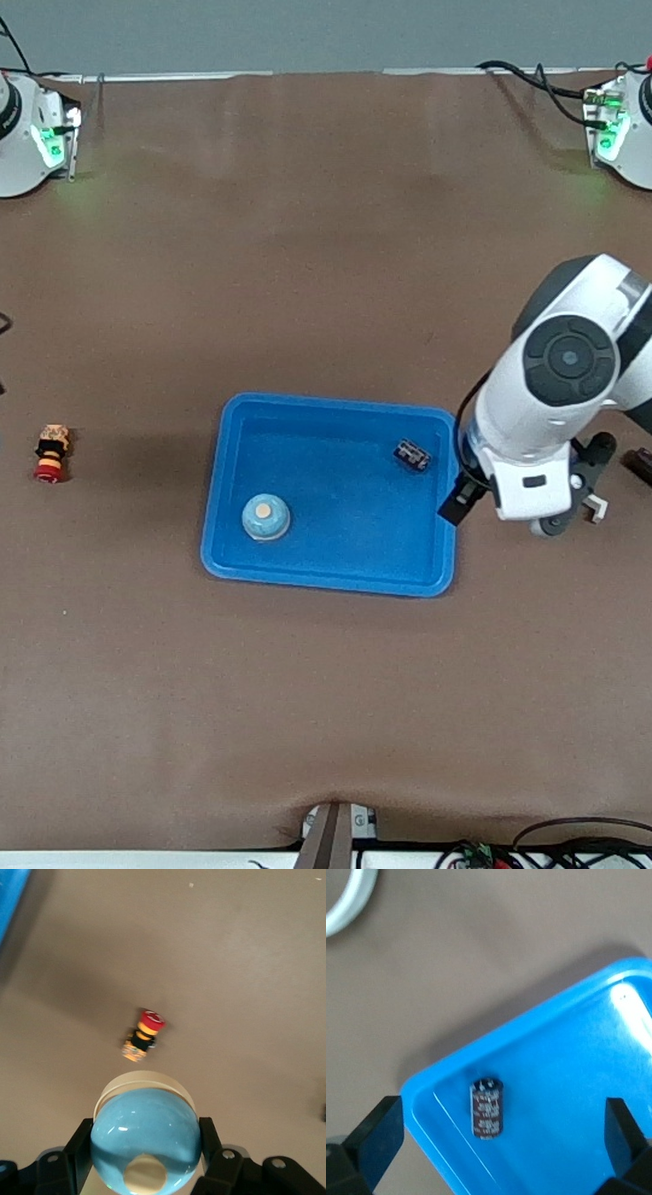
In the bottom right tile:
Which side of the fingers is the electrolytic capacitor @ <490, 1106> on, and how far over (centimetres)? Left by 2.0 centimetres
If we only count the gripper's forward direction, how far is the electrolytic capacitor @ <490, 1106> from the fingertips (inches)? 5.1 inches
